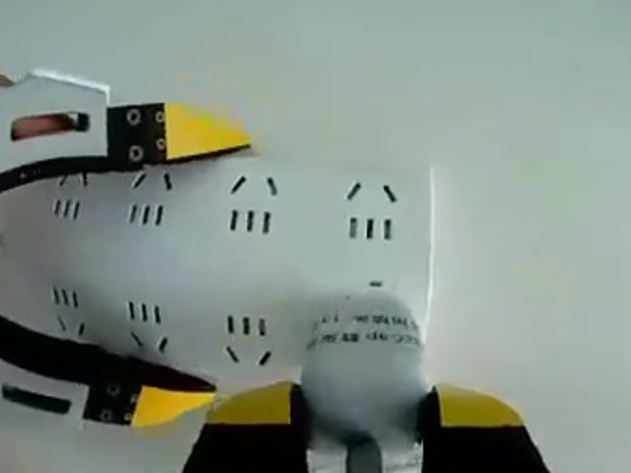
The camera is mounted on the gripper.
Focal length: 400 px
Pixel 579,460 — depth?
about 16.0 centimetres
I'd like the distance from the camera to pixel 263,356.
about 16.2 centimetres
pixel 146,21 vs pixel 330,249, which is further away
pixel 146,21
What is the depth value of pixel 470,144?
about 17.0 centimetres
